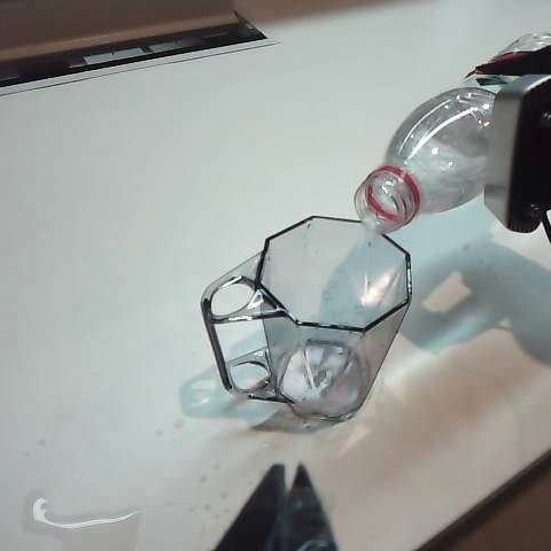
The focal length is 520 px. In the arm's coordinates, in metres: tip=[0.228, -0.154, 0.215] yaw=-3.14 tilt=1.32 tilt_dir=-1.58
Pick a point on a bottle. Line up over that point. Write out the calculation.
Bottle: at (433, 171)
Spot straight below the gripper: below the image
Error right in the image ≈ 0.057 m
Error up in the image ≈ 0.190 m
Image right, in the arm's axes = (cos(yaw), sin(yaw)) = (cos(-3.14), sin(-3.14)) = (-1.000, -0.002)
Image up, in the arm's axes = (-sin(yaw), cos(yaw)) = (0.002, -1.000)
Move = error right · image right + error up · image up = 0.057 · (-1.000, -0.002) + 0.190 · (0.002, -1.000) = (-0.057, -0.190) m
Goal = tip + move = (0.228, -0.154) + (-0.057, -0.190) = (0.171, -0.344) m
Length of the move = √((-0.057)² + (-0.190)²) = 0.198 m
Lined up before the move (within 0.02 m)? 0.198 ≥ 0.02, so no
